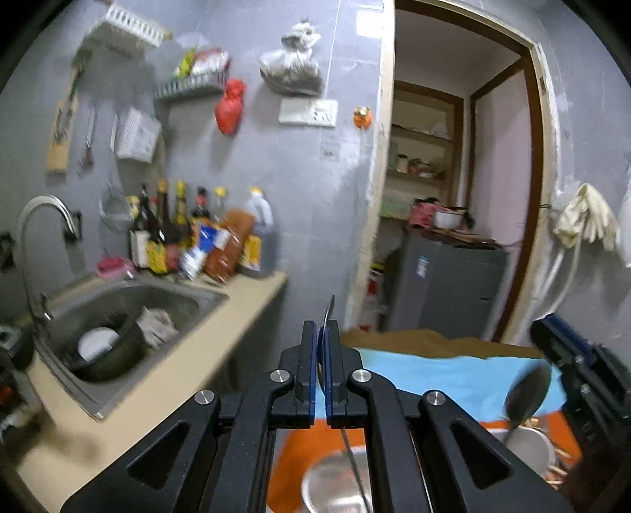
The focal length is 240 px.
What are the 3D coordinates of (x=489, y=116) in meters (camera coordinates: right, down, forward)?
(1.240, -1.077, 1.160)

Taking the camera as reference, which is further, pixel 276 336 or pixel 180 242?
pixel 276 336

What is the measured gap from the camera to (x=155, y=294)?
54.9 cm

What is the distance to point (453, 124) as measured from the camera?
61.88 inches

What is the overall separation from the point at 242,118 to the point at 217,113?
0.304ft

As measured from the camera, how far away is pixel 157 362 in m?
0.29

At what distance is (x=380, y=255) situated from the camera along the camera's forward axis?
1975 millimetres

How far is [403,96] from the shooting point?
1.63m

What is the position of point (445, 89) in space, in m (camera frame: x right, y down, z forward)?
(1.113, -1.538, 1.467)

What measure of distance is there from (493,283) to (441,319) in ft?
1.19

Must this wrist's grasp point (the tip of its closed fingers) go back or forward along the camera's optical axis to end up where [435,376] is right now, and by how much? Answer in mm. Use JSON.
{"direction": "forward", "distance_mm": 192}

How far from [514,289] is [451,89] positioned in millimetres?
1809

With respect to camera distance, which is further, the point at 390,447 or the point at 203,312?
the point at 203,312

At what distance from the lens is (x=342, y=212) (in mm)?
701

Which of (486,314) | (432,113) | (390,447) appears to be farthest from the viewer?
(432,113)

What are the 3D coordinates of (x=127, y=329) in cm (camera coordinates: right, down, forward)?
(-36.1, 12.0, 34.4)

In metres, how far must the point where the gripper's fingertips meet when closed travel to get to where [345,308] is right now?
0.66

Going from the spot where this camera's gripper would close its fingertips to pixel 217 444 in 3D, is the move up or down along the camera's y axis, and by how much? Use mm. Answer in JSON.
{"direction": "down", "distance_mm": 21}

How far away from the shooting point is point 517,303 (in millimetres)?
746

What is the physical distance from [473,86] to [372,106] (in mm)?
1658

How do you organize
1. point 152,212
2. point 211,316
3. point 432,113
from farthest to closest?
point 432,113
point 152,212
point 211,316

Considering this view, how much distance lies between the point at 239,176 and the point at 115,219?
1.396 ft

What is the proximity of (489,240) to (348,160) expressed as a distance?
3.397 feet

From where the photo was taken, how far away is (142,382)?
24.6cm

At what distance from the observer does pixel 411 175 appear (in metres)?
1.82

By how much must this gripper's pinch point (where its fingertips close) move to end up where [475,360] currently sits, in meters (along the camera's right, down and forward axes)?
(0.290, 0.137, 0.221)

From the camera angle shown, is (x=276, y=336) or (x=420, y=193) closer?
(x=276, y=336)
